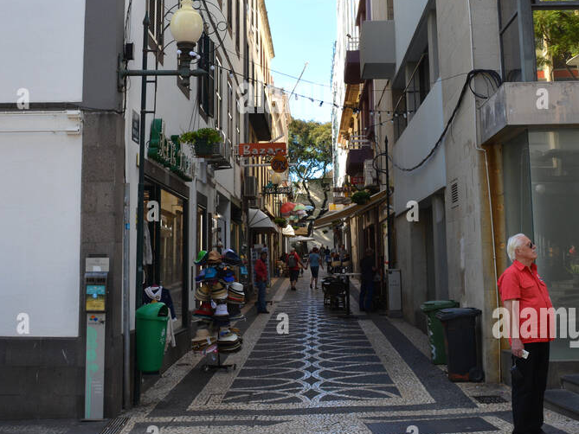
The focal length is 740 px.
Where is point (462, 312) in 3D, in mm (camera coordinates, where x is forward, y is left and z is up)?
(10381, -2369, -1291)

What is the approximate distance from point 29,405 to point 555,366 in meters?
6.22

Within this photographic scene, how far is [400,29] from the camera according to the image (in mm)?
19574

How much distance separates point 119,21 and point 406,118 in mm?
12285

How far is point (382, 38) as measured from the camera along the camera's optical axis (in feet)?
70.0

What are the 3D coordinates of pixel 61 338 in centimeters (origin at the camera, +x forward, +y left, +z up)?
(868, 262, -138)

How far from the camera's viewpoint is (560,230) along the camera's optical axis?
939 centimetres

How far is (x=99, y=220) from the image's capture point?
8.68 m

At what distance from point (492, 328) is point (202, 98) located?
840 cm

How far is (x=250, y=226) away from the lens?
27798 millimetres

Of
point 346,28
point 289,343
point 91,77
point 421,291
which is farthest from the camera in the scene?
point 346,28

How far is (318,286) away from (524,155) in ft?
87.1

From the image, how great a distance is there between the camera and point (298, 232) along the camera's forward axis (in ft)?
217

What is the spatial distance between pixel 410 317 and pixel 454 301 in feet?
25.3

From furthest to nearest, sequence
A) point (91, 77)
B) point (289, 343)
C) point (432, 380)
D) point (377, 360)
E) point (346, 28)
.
point (346, 28) → point (289, 343) → point (377, 360) → point (432, 380) → point (91, 77)

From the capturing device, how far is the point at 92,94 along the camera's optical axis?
878 centimetres

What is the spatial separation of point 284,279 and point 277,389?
3589 cm

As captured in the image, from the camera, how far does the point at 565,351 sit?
9.39 m

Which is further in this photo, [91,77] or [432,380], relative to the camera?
[432,380]

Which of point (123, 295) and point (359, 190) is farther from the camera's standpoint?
point (359, 190)

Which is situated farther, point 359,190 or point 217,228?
point 359,190

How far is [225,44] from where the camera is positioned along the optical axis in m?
20.3

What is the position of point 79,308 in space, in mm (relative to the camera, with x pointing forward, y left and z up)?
(8660, 2415, -1034)
